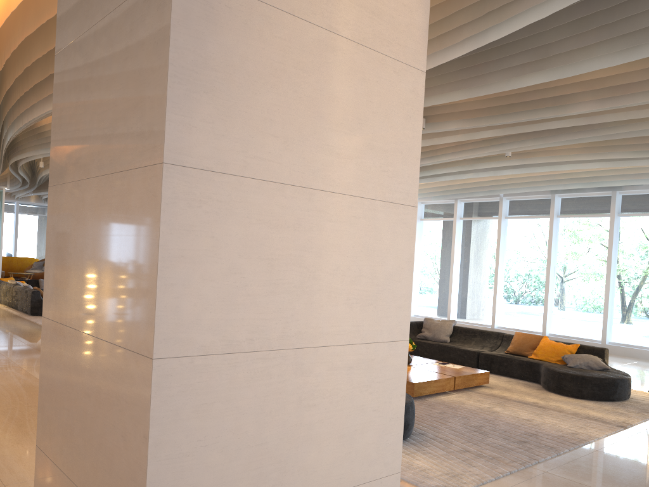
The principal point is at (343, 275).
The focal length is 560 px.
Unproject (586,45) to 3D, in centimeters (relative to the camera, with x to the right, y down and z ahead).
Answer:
(217, -206, 502)

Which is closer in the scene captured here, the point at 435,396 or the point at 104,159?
the point at 104,159

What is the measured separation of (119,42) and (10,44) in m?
5.91

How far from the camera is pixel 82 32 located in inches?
94.2

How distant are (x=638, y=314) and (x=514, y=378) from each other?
504 cm

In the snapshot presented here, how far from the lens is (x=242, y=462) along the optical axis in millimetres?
2047

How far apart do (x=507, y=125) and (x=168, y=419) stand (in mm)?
6945

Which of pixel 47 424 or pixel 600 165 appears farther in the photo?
pixel 600 165

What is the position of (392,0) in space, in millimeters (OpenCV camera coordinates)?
(211, -1193, 2439)

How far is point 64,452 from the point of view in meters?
2.41

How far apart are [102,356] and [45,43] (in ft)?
18.6

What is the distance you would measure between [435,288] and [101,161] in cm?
1414

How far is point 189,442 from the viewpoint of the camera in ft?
6.22

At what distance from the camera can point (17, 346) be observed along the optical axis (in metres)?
8.77

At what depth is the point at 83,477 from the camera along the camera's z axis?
2220mm

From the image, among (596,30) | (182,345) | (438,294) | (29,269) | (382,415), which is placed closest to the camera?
(182,345)

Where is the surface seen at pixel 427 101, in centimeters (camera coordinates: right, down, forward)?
(98, -206, 662)

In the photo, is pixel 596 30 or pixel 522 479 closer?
pixel 522 479

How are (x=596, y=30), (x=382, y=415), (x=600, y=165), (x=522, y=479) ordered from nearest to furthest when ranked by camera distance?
(x=382, y=415), (x=522, y=479), (x=596, y=30), (x=600, y=165)

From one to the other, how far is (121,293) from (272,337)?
561 mm

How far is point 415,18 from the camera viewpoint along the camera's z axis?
254 centimetres

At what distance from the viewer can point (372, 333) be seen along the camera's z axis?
247 cm

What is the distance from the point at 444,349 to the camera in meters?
9.39
